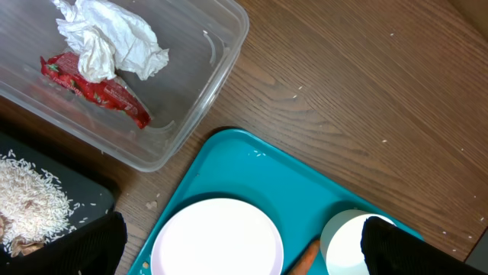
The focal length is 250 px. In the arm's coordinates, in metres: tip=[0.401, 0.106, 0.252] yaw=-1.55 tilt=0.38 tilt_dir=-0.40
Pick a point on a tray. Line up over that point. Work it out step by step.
Tray: pixel (241, 170)
Spot straight below the gripper: (215, 142)
Error right in the image: about 0.037 m
Error up in the image: about -0.043 m
Image right, in the arm's axes = (cos(yaw), sin(yaw)) = (cos(-1.55), sin(-1.55)) = (0.021, -1.000)
Image up, in the arm's axes = (-sin(yaw), cos(yaw)) = (1.000, 0.021)
Move = error right * image right + error up * image up = 0.037 * (0.021, -1.000) + (-0.043) * (1.000, 0.021) = (-0.042, -0.038) m
Target = tip + move = (0.401, 0.106) + (-0.042, -0.038) = (0.359, 0.068) m
Length of the move = sqrt((-0.042)^2 + (-0.038)^2) = 0.057 m
Lined up to begin with (within 0.02 m)? 0.057 >= 0.02, so no
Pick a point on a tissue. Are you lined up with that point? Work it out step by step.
Tissue: pixel (110, 37)
Spot straight below the gripper: (215, 142)
Error right in the image: about -0.117 m
Error up in the image: about 0.124 m
Image right, in the arm's axes = (cos(yaw), sin(yaw)) = (cos(-1.55), sin(-1.55)) = (0.021, -1.000)
Image up, in the arm's axes = (-sin(yaw), cos(yaw)) = (1.000, 0.021)
Move = error right * image right + error up * image up = -0.117 * (0.021, -1.000) + 0.124 * (1.000, 0.021) = (0.122, 0.120) m
Target = tip + move = (0.401, 0.106) + (0.122, 0.120) = (0.523, 0.226) m
Length of the move = sqrt(0.122^2 + 0.120^2) = 0.171 m
Lined up (within 0.02 m)? 0.171 >= 0.02, so no
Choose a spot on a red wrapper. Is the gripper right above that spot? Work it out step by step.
Red wrapper: pixel (107, 94)
Spot straight below the gripper: (215, 142)
Error right in the image: about -0.126 m
Error up in the image: about 0.062 m
Image right, in the arm's axes = (cos(yaw), sin(yaw)) = (cos(-1.55), sin(-1.55)) = (0.021, -1.000)
Image up, in the arm's axes = (-sin(yaw), cos(yaw)) = (1.000, 0.021)
Move = error right * image right + error up * image up = -0.126 * (0.021, -1.000) + 0.062 * (1.000, 0.021) = (0.059, 0.127) m
Target = tip + move = (0.401, 0.106) + (0.059, 0.127) = (0.460, 0.233) m
Length of the move = sqrt(0.059^2 + 0.127^2) = 0.140 m
Lined up (within 0.02 m)? 0.140 >= 0.02, so no
